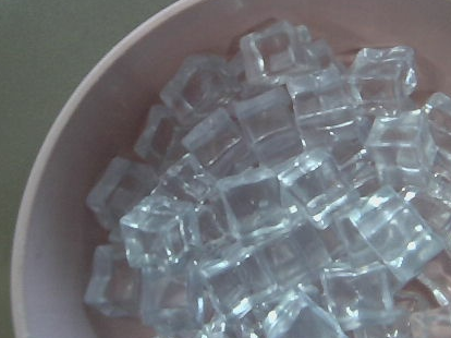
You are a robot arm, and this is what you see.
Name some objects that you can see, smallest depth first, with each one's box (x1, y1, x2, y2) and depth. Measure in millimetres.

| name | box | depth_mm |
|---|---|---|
| clear plastic ice cube | [120, 195, 197, 268] | 197 |
| clear plastic ice cube | [141, 266, 205, 335] | 200 |
| clear plastic ice cube | [217, 167, 294, 238] | 202 |
| clear plastic ice cube | [240, 21, 317, 84] | 204 |
| clear plastic ice cube | [84, 245, 141, 317] | 204 |
| clear plastic ice cube | [234, 87, 303, 166] | 205 |
| clear plastic ice cube | [321, 263, 393, 330] | 206 |
| clear plastic ice cube | [182, 108, 257, 178] | 207 |
| clear plastic ice cube | [351, 185, 443, 285] | 207 |
| clear plastic ice cube | [365, 110, 437, 190] | 207 |
| clear plastic ice cube | [160, 55, 237, 125] | 208 |
| clear plastic ice cube | [349, 46, 417, 114] | 209 |
| clear plastic ice cube | [86, 157, 158, 230] | 210 |
| clear plastic ice cube | [134, 105, 186, 171] | 213 |

